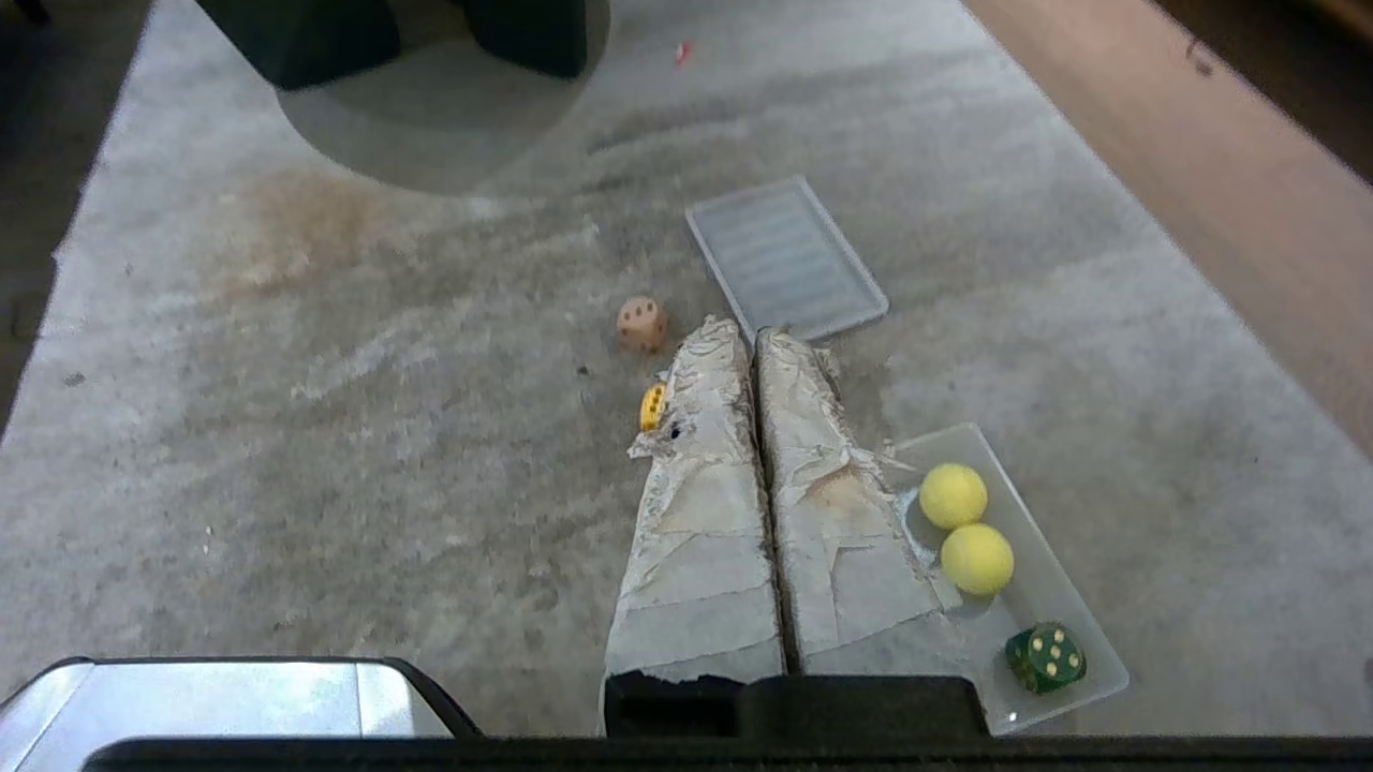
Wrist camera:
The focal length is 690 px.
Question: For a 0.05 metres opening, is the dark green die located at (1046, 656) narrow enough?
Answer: no

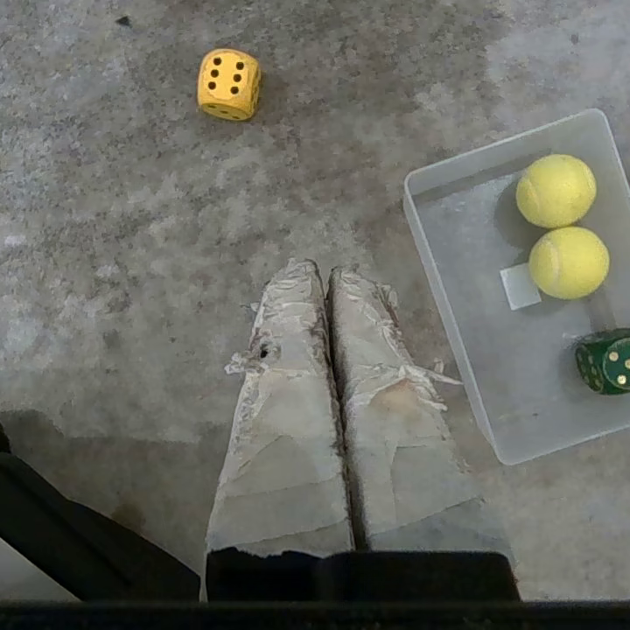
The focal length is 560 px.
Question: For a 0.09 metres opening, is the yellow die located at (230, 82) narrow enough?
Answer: yes

